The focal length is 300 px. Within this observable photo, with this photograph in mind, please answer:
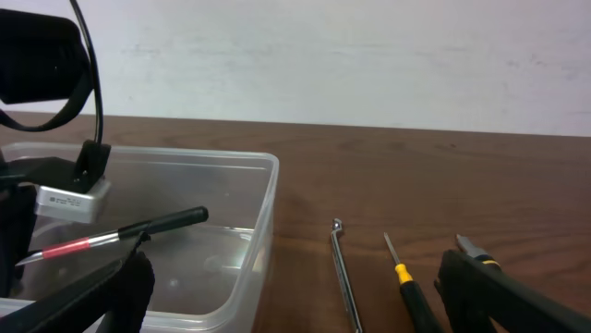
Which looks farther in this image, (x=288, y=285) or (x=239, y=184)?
(x=239, y=184)

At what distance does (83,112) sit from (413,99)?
28.46 inches

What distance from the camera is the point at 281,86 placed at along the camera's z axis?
0.588m

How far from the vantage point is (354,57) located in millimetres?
543

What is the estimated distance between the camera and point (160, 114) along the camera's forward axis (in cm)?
65.9

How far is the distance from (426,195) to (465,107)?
256 mm

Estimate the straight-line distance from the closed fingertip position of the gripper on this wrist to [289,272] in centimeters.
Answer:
22.3

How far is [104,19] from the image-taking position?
1.867 feet

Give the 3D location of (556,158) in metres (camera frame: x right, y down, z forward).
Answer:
(0.438, -0.011, 0.493)

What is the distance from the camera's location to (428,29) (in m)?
0.503

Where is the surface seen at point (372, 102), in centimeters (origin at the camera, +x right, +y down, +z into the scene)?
(15.5, -12.2, 58.1)

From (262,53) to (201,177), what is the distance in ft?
1.062

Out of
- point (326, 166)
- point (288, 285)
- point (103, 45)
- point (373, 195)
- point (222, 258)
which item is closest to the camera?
point (288, 285)

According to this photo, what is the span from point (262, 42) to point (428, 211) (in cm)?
40.2

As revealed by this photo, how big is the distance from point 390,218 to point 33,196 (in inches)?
14.01

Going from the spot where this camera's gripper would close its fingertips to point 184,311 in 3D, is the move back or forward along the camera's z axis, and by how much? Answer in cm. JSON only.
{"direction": "forward", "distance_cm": 17.4}

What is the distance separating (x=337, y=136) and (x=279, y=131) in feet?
0.377

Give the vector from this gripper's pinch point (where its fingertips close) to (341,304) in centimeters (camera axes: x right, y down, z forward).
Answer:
(4.4, 9.2, 17.8)

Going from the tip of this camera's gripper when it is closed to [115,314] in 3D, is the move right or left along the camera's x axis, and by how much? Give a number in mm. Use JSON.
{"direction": "left", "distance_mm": 48}

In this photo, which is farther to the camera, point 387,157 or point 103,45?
point 103,45

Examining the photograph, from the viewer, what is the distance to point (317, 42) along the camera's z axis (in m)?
0.537

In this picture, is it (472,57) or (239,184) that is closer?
(239,184)

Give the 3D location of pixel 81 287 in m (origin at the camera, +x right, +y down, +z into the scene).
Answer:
(-0.049, 0.028, 0.069)

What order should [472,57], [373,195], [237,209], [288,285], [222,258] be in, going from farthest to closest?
1. [472,57]
2. [373,195]
3. [237,209]
4. [222,258]
5. [288,285]

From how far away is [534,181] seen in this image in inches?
17.18

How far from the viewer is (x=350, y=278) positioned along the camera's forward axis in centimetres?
29.6

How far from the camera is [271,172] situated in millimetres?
307
